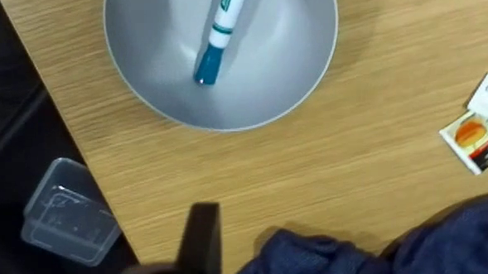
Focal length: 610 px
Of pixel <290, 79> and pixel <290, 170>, pixel <290, 79> is higher.
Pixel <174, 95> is 3.7 cm above the table.
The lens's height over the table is 49.8 cm.
